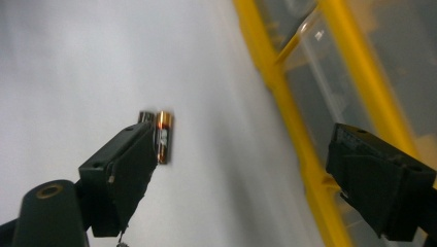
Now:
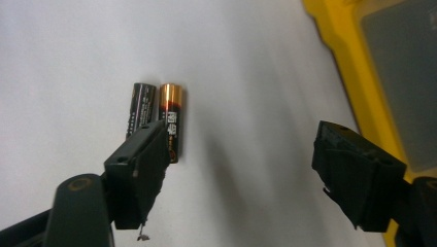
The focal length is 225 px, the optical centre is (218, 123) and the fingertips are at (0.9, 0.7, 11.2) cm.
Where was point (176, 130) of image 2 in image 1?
[166, 143]
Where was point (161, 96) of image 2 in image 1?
[157, 120]
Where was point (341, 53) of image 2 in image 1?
[275, 92]
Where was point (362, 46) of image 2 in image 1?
[286, 88]
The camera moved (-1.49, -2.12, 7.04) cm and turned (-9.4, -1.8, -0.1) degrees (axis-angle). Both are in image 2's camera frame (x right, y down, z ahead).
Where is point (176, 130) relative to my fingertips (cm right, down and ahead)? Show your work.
Same point in image 1: (166, 143)
Lens distortion: small
With the camera's turn undone = (166, 143) rotated by (9.4, 1.8, 0.1) degrees = (173, 106)
Shift in y = 106 - 130 = -24 px
Pixels from centre = 106 - 123 = -17 px
Depth = (focal length × move down - pixels from centre × move ahead) / shift = (225 × (-2.12) - (-17) × 7.04) / (-24) = (-477 - (-119.68)) / (-24) = -357.32 / (-24) = 14.9 cm
Right of the camera = (x - centre x) × depth / focal length = (176 - 218) × 14.9 / 225 = -2.8 cm
Down from the camera = (y - centre y) × depth / focal length = (130 - 123) × 14.9 / 225 = 0.5 cm
From the fingertips = (right, down, depth) - fingertips = (-2.8, 0.5, 14.9) - (0.9, 0.7, 11.2) = (-3.7, -0.2, 3.7) cm
Is that point where the fingertips would close? no
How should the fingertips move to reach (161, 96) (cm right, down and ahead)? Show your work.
Same point in image 1: (157, 120)
Lens distortion: small
With the camera's turn undone = (157, 120) rotated by (9.4, 1.8, 0.1) degrees = (164, 83)
Shift in y = 83 - 96 = -13 px
Pixels from centre = 83 - 123 = -40 px
Depth = (focal length × move down - pixels from centre × move ahead) / shift = (225 × (-2.12) - (-40) × 7.04) / (-13) = (-477 - (-281.6)) / (-13) = -195.4 / (-13) = 15.0 cm
Right of the camera = (x - centre x) × depth / focal length = (161 - 218) × 15.0 / 225 = -3.8 cm
Down from the camera = (y - centre y) × depth / focal length = (96 - 123) × 15.0 / 225 = -1.8 cm
From the fingertips = (right, down, depth) - fingertips = (-3.8, -1.8, 15.0) - (0.9, 0.7, 11.2) = (-4.7, -2.5, 3.8) cm
Is that point where the fingertips would close? no
